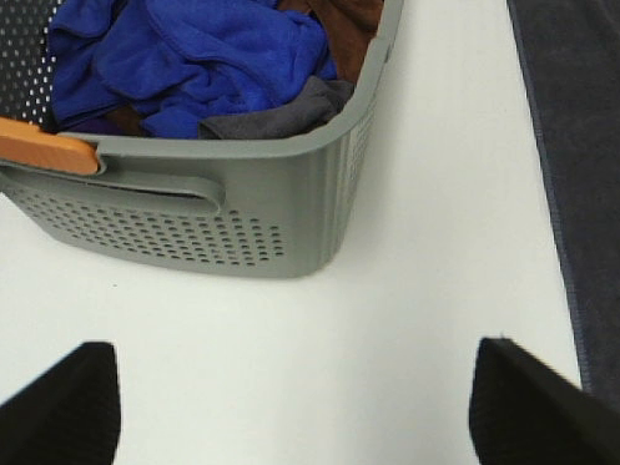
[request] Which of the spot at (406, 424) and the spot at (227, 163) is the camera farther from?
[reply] the spot at (406, 424)
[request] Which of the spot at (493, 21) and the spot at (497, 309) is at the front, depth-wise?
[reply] the spot at (497, 309)
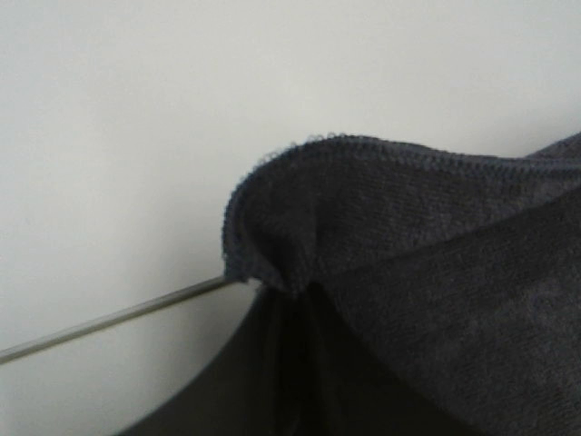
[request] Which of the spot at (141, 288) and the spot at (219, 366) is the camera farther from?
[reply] the spot at (141, 288)
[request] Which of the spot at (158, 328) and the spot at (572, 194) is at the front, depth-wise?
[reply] the spot at (158, 328)
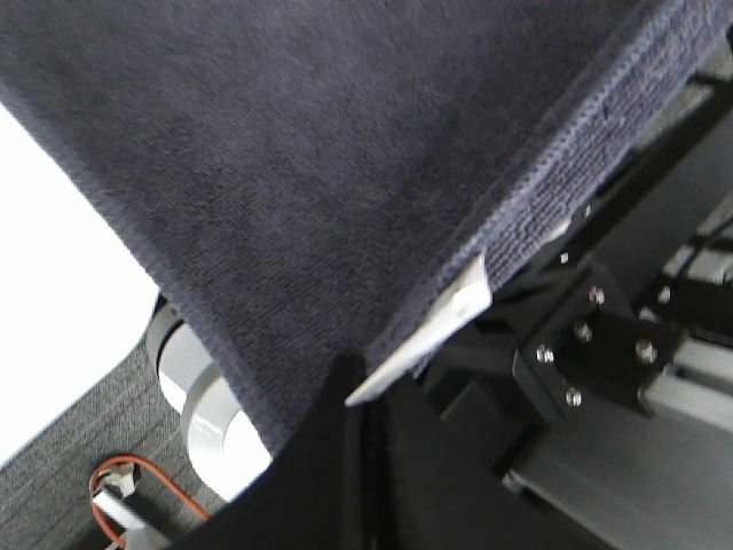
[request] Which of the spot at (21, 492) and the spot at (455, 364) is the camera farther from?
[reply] the spot at (21, 492)
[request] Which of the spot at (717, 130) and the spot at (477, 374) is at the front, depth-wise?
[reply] the spot at (477, 374)
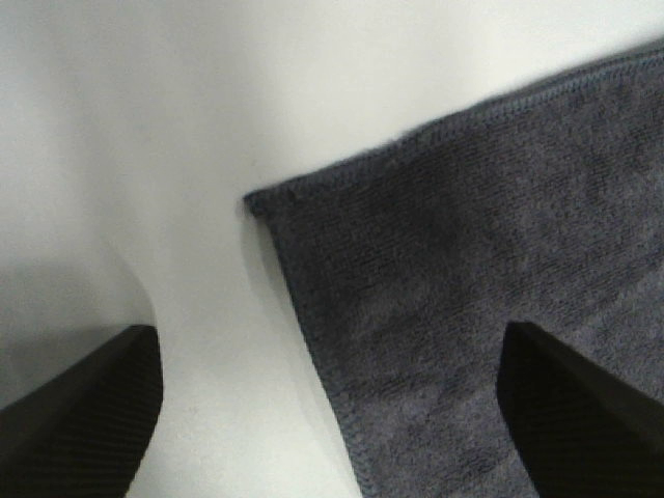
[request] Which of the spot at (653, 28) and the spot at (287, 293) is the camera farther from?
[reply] the spot at (653, 28)
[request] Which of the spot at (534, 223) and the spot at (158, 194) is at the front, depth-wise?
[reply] the spot at (158, 194)
